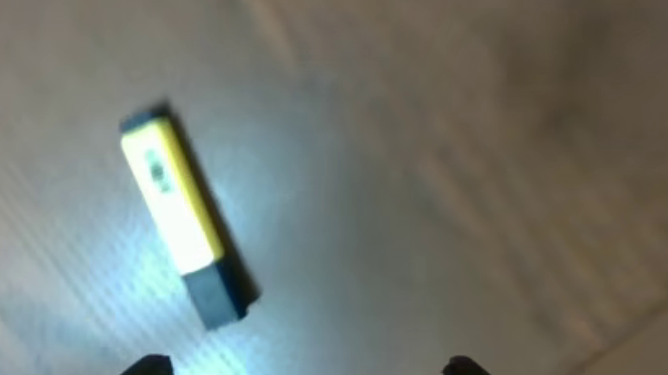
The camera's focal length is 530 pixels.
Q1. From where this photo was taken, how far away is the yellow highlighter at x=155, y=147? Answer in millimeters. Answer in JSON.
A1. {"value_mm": 263}

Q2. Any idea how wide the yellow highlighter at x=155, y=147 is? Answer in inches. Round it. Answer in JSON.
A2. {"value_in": 1}

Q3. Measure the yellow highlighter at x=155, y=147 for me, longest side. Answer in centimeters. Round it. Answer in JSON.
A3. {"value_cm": 12}

